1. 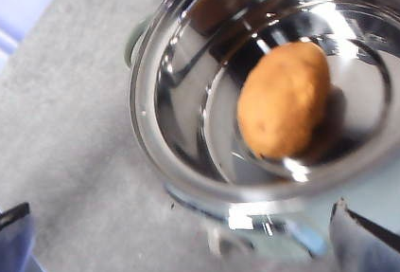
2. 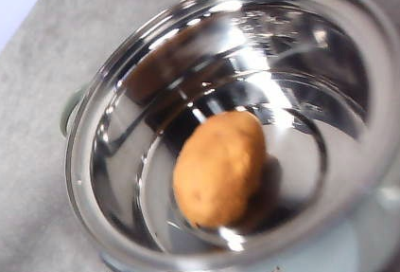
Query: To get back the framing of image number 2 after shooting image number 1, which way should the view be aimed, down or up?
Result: up
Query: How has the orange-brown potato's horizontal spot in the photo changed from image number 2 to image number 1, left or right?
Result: right
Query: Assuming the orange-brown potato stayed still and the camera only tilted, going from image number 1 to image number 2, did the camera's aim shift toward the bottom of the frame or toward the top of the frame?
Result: toward the top of the frame
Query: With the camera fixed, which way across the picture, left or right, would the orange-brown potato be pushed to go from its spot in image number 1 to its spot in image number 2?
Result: left
